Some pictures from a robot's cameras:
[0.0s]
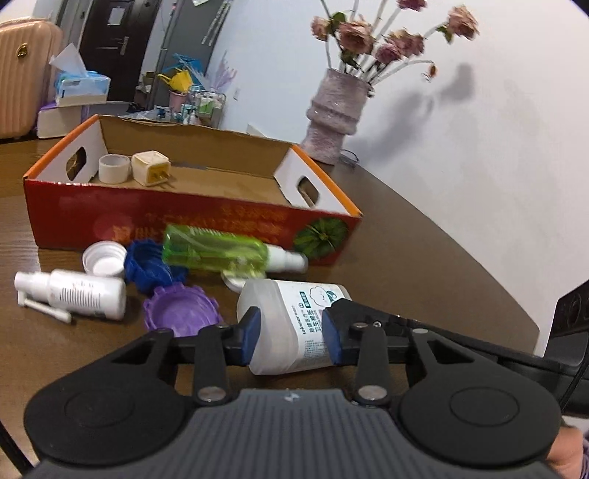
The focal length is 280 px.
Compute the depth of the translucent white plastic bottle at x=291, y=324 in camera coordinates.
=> about 148 mm
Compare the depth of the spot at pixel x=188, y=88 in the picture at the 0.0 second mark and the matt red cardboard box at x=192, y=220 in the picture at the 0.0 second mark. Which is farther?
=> the spot at pixel x=188, y=88 in the picture at the 0.0 second mark
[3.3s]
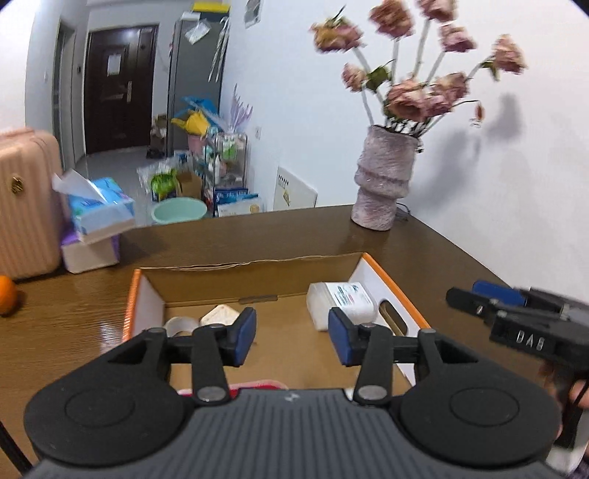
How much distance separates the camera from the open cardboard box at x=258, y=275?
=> about 373 mm
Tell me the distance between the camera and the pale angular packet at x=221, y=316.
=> about 315 mm
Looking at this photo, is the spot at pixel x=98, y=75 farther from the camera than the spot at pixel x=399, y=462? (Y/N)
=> Y
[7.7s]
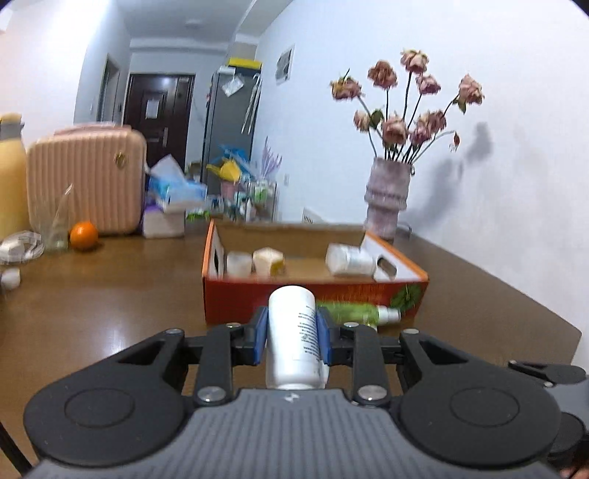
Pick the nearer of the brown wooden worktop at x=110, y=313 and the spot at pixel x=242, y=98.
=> the brown wooden worktop at x=110, y=313
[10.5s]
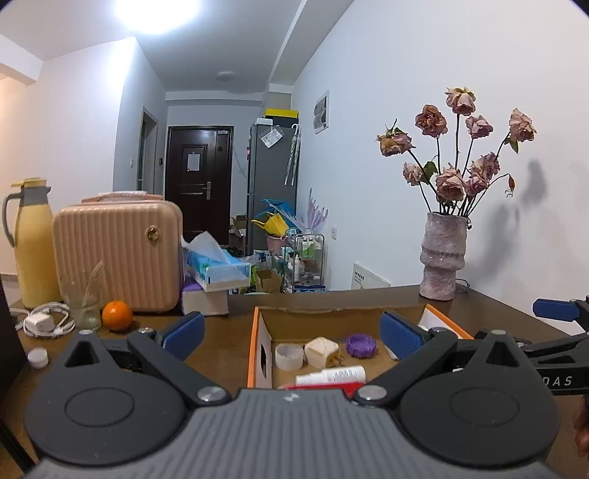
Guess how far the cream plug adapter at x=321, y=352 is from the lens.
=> about 391 mm
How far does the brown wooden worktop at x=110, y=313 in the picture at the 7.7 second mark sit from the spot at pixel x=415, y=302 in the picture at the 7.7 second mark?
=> about 445 mm
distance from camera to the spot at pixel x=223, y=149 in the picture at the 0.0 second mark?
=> about 404 mm
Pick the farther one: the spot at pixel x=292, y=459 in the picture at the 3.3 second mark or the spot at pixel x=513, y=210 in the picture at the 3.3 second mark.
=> the spot at pixel x=513, y=210 in the picture at the 3.3 second mark
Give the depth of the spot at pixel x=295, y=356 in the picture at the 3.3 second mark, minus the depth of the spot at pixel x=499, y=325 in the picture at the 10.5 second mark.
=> -187 mm
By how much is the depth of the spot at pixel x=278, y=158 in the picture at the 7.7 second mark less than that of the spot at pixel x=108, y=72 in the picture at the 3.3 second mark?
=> 613 mm
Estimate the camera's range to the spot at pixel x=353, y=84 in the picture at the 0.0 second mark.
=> about 557 mm
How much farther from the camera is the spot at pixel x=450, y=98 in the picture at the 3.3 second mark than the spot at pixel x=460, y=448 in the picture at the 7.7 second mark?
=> 363 mm
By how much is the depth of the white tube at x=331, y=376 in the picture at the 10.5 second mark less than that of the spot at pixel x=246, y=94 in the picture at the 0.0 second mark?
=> 1252 mm
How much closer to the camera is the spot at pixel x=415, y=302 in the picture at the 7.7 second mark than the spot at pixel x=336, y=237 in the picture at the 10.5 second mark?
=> 1641 mm
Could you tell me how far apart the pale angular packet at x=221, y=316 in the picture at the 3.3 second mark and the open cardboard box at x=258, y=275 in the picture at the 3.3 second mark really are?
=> about 83 mm
